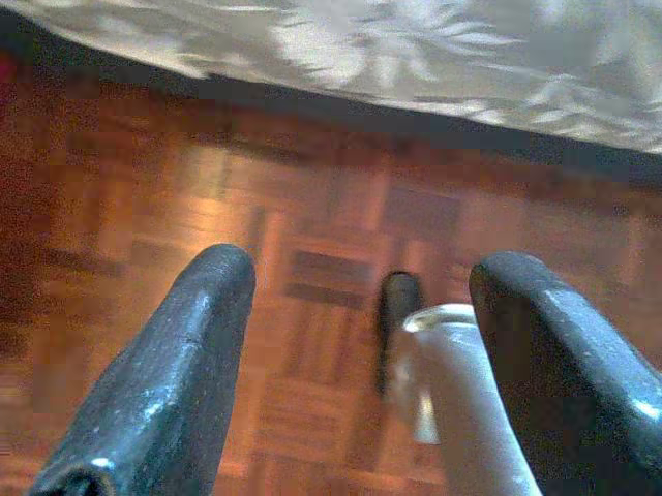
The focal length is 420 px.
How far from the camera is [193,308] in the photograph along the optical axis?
68mm

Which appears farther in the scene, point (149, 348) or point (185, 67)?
point (185, 67)

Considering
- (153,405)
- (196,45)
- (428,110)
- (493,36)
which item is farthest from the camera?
(428,110)

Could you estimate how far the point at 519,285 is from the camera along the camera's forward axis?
0.081m

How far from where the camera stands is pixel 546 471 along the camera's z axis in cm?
7.0

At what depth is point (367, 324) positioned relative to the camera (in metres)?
0.667

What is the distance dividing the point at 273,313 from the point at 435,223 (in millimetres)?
299

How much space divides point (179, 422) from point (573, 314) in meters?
0.063

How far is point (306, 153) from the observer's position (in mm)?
658

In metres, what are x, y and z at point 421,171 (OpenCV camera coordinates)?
(0.143, -0.122, 0.667)

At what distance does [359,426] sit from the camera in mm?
669

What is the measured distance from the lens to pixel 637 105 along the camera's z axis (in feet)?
1.326

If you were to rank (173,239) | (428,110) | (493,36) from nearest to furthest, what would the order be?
(493,36) < (428,110) < (173,239)

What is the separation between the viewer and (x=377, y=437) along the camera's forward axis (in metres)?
0.671

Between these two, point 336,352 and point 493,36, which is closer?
point 493,36

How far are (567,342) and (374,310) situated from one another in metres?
0.610

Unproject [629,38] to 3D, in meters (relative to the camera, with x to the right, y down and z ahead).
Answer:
(0.231, -0.162, 0.319)

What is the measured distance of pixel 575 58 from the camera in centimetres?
34.9

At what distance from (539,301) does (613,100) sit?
17.15 inches

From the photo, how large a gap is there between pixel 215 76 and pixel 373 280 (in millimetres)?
376

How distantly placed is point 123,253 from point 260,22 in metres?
0.448

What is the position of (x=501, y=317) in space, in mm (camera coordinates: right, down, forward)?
(36, 15, 88)

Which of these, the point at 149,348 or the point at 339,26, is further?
the point at 339,26
